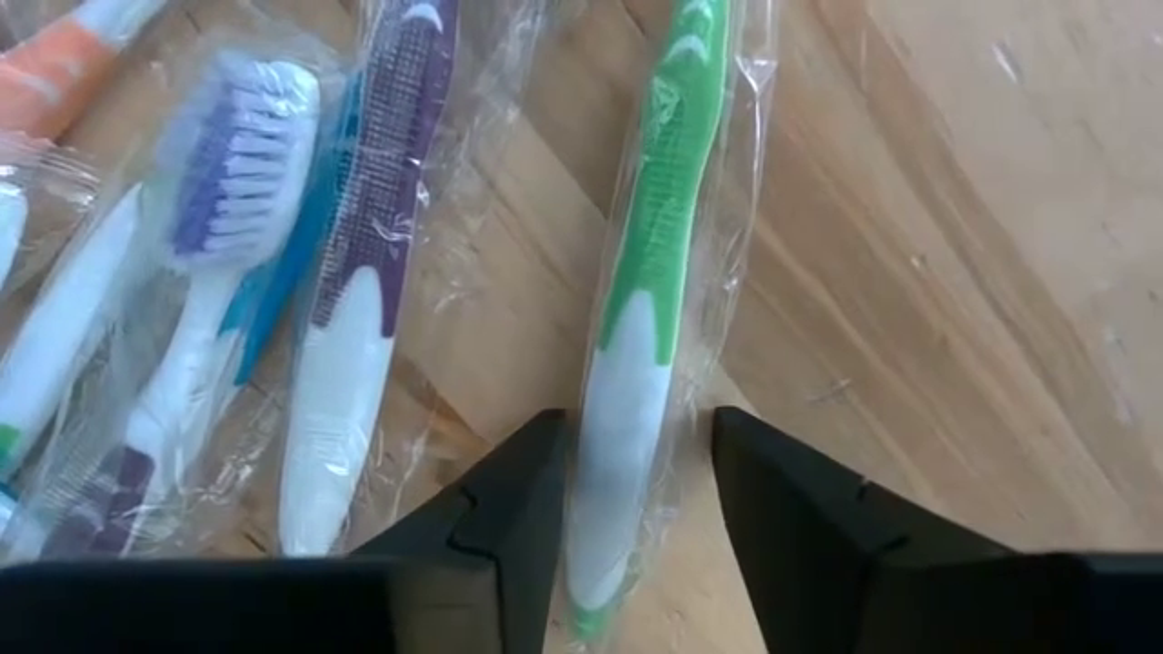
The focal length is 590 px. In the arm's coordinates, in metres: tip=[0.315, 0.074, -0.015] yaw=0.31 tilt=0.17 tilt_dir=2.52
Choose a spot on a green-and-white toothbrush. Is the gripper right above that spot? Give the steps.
Green-and-white toothbrush: at (642, 309)
Going straight down, the gripper lands at: (650, 426)
Error right in the image ~ -0.002 m
Error up in the image ~ 0.026 m
Image right, in the arm's axes = (cos(yaw), sin(yaw)) = (cos(0.31), sin(0.31)) = (0.952, 0.305)
Image up, in the arm's axes = (-sin(yaw), cos(yaw)) = (-0.305, 0.952)
Move = error right * image right + error up * image up = -0.002 * (0.952, 0.305) + 0.026 * (-0.305, 0.952) = (-0.010, 0.024) m
Target = tip + move = (0.315, 0.074) + (-0.010, 0.024) = (0.305, 0.098) m
Length of the move = sqrt((-0.010)**2 + 0.024**2) = 0.026 m
Lined up (within 0.02 m)? 0.026 >= 0.02, so no
